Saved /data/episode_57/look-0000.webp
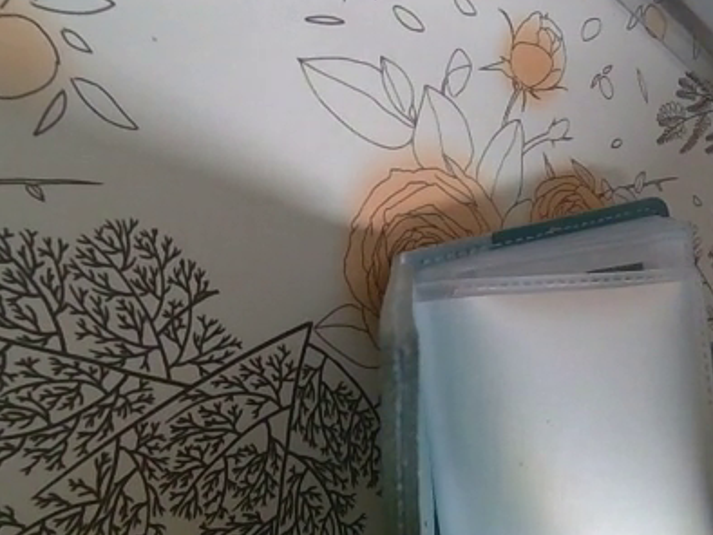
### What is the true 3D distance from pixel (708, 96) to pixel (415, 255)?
Around 11.6 centimetres, point to point.

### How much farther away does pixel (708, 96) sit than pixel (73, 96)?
Estimated 8.8 centimetres.

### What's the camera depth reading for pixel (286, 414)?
12.0 centimetres, roughly.

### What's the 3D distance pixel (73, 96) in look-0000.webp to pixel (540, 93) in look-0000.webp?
Close to 9.8 centimetres.

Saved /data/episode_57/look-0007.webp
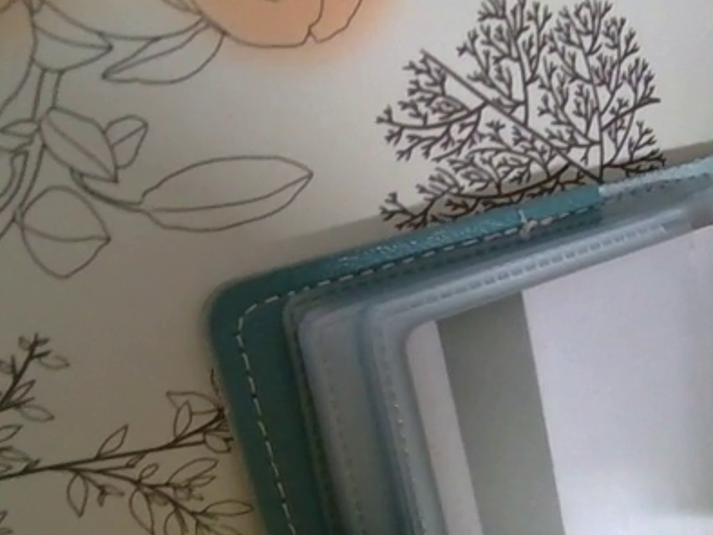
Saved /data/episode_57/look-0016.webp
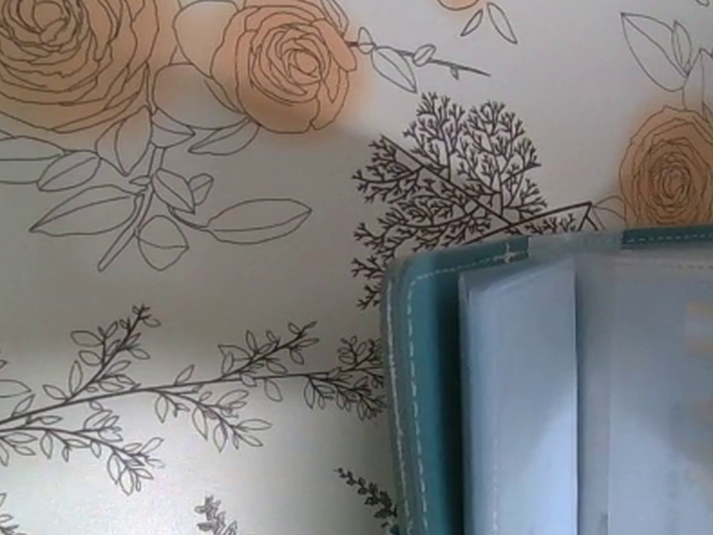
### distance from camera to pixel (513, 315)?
Depth: 11.7 centimetres.

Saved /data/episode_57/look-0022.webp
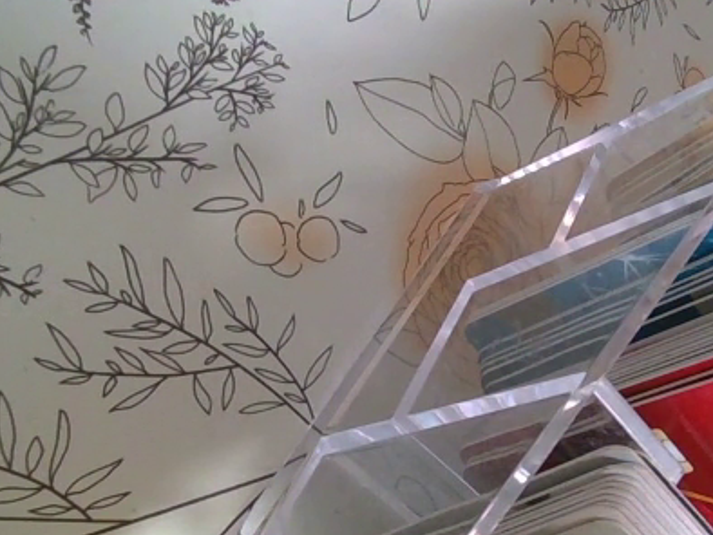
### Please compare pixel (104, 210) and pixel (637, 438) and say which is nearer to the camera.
Pixel (637, 438), I think.

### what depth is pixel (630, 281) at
Close to 9.1 centimetres.

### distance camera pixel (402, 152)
Close to 13.5 centimetres.

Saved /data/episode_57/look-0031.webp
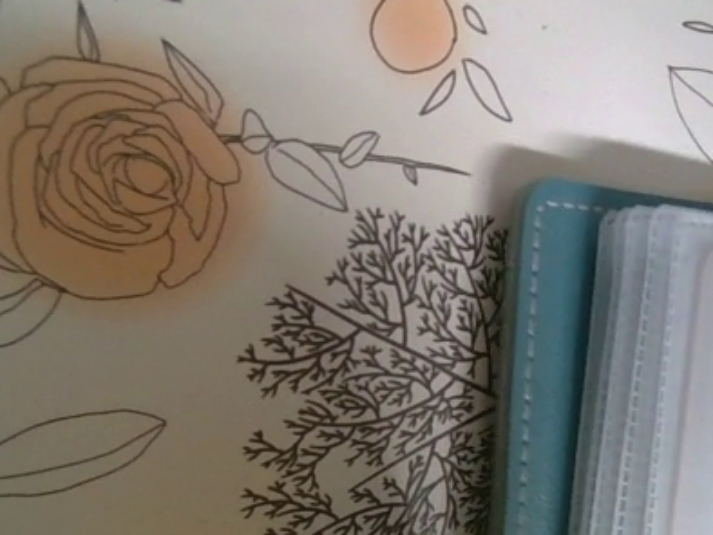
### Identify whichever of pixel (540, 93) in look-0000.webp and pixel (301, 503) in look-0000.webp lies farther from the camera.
Probably pixel (540, 93) in look-0000.webp.

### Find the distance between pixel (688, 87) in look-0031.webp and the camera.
Maybe 11.3 centimetres.

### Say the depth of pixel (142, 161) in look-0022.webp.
That's 11.0 centimetres.

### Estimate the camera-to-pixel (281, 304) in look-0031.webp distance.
Approximately 8.8 centimetres.

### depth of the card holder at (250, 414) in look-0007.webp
Maybe 8.9 centimetres.

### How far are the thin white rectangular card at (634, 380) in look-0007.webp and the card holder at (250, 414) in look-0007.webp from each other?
Close to 5.6 centimetres.

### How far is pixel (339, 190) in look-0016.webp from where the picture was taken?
Estimated at 14.6 centimetres.

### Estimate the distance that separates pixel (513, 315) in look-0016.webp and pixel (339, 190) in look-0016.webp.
They're about 4.8 centimetres apart.

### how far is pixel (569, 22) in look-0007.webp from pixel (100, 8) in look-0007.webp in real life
About 6.2 centimetres, straight-line.

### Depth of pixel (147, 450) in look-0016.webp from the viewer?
I'd estimate 13.4 centimetres.

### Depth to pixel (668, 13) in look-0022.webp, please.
Roughly 18.0 centimetres.

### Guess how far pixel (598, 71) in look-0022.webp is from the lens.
Depth: 16.5 centimetres.

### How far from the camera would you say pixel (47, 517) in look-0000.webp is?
About 9.9 centimetres.

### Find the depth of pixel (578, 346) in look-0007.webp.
It's 9.7 centimetres away.

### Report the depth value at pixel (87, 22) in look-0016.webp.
About 12.7 centimetres from the camera.

